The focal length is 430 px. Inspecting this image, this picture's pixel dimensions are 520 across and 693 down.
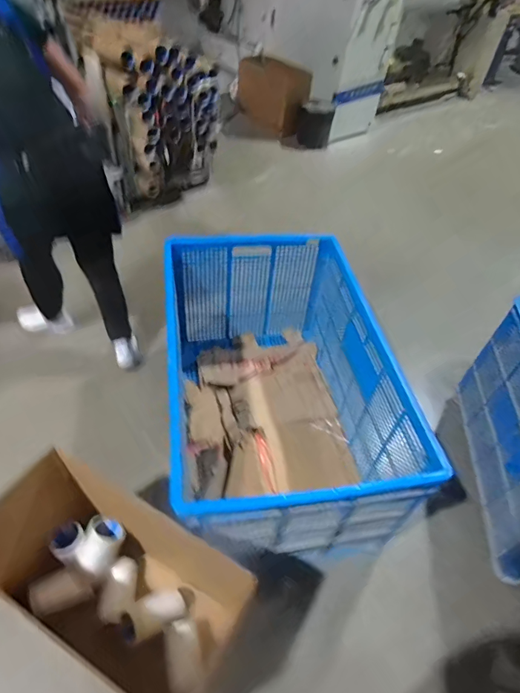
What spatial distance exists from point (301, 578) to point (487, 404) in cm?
93.2

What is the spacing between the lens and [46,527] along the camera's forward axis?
117.6 cm

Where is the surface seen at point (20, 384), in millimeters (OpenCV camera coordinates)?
(-986, 155, 1760)

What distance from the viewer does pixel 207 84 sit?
2.328 m

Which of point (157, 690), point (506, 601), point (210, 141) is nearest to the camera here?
point (157, 690)

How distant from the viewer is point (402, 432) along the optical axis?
123.6 centimetres

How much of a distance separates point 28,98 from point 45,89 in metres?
0.060

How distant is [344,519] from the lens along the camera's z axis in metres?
1.173

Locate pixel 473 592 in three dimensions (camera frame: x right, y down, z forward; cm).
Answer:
(67.7, 77.9, 135.3)

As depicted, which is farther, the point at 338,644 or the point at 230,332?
the point at 230,332

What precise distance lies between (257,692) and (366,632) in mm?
361

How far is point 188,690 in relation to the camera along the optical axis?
1071 mm

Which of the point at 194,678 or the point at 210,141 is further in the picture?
the point at 210,141

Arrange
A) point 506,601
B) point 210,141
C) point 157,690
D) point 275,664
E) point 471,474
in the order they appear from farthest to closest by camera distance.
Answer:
point 210,141 → point 471,474 → point 506,601 → point 275,664 → point 157,690

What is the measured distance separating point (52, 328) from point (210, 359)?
0.715 metres

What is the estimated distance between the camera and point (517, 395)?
1.367 metres

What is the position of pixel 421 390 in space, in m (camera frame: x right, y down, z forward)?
(0.722, 0.195, 1.897)

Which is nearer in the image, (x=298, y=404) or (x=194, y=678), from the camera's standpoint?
(x=194, y=678)

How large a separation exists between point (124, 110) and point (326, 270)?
153.3 centimetres

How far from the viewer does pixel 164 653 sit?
1.085m

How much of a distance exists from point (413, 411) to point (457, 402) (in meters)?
0.741

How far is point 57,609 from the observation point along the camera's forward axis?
44.98 inches

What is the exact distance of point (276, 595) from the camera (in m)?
1.289
